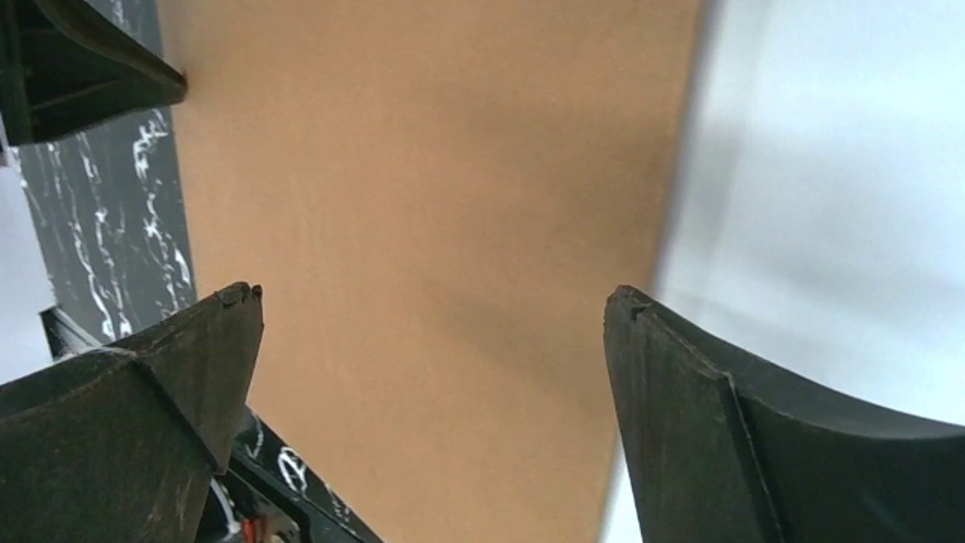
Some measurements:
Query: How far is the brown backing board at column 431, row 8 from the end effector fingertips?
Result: Roughly 0.107 m.
